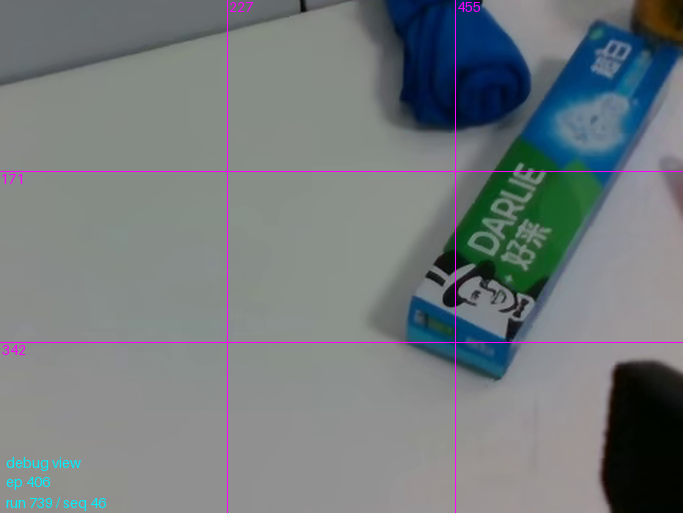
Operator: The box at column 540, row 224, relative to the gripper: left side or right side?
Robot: right
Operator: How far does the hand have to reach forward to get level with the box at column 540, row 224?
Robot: 13.2 inches
